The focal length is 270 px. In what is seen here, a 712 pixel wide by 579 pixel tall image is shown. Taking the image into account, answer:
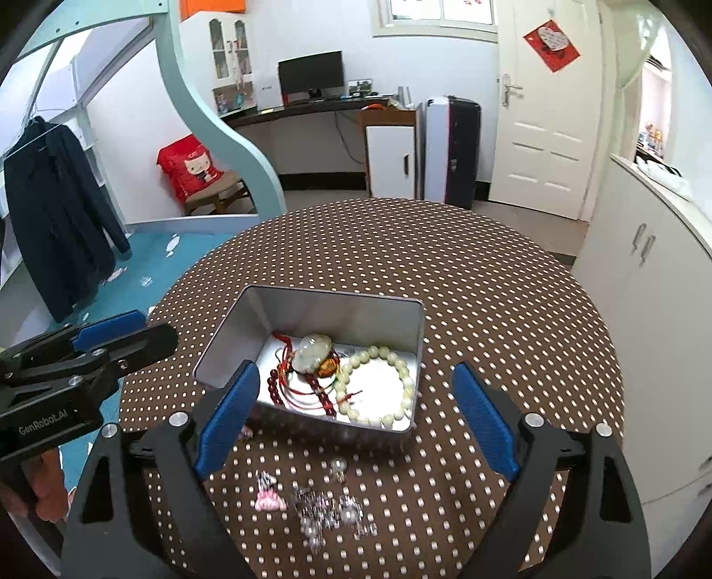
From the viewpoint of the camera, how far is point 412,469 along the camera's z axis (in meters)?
0.162

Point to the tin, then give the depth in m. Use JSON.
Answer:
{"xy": [402, 320], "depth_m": 0.204}

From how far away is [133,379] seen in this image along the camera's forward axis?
225 mm

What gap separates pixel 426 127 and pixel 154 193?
175.0 centimetres

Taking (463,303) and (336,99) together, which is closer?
(463,303)

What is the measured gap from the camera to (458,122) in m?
1.280

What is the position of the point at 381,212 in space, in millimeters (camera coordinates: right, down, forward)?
(40, -123, 420)

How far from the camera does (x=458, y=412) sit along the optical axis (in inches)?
7.45

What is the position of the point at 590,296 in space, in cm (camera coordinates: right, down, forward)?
(103.6, 2.7, 88.2)

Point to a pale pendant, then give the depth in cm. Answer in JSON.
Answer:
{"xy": [313, 352], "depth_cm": 22.6}

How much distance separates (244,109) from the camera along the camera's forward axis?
68.34 inches

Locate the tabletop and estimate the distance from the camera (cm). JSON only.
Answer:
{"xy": [489, 285], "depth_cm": 28.5}

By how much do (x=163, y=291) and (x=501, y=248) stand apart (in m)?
0.972

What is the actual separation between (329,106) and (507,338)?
1708 mm

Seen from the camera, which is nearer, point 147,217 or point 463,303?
point 463,303

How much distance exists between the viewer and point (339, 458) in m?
0.172

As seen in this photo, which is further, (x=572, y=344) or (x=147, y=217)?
(x=147, y=217)

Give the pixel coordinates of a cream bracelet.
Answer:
(378,385)

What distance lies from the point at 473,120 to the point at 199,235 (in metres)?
1.534

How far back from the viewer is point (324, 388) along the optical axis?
209mm

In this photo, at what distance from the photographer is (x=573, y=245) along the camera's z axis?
57.82 inches
